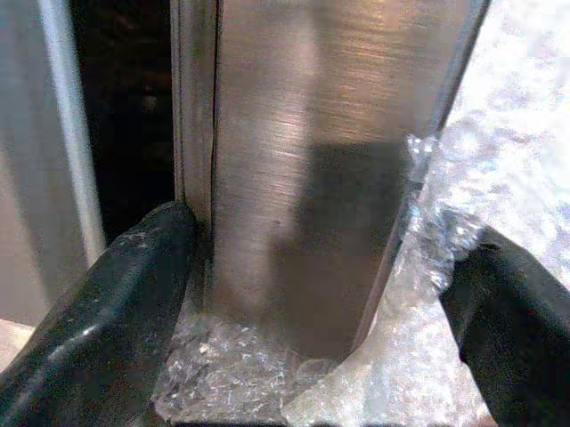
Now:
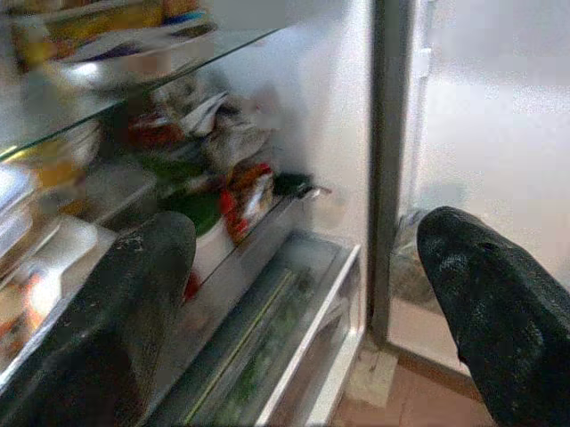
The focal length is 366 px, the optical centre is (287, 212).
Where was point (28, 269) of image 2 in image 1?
out of view
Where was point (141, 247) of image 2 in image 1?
on the gripper
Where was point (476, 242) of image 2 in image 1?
on the gripper
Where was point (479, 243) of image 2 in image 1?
on the gripper
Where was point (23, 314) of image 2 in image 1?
out of view
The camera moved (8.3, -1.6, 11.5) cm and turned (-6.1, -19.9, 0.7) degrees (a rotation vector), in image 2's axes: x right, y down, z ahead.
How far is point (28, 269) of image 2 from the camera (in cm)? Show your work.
In image 1: out of view, so can't triangulate
Estimated depth ≈ 33.2 cm
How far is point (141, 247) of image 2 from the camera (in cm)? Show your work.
In image 1: it moves with the camera, so can't triangulate
Estimated depth ≈ 7.2 cm
